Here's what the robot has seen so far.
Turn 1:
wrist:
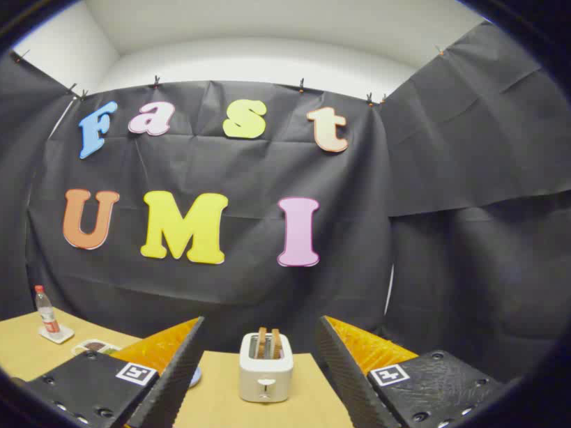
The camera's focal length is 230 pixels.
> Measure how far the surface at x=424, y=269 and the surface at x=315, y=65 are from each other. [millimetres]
1325 mm.
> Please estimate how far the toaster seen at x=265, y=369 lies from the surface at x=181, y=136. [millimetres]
981 mm.
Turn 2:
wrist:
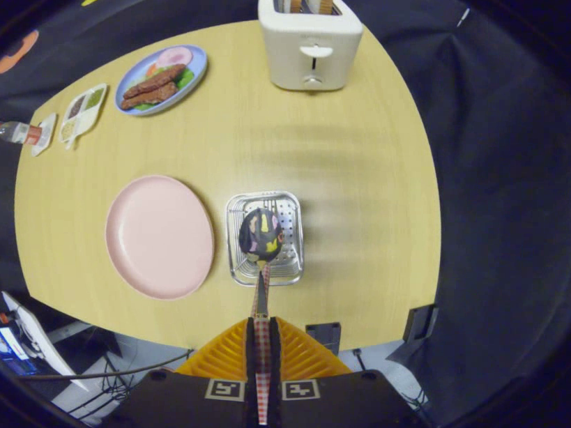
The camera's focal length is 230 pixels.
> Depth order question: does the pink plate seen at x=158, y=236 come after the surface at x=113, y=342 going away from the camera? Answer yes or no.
No.
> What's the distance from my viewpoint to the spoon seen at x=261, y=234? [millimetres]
166 mm.
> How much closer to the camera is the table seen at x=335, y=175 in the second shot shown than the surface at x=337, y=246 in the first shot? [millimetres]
519 mm.
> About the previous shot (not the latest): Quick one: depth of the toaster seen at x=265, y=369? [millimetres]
344 mm.
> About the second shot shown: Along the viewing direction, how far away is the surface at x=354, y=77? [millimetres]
317 mm.
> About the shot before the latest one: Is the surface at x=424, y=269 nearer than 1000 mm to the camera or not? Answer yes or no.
Yes.
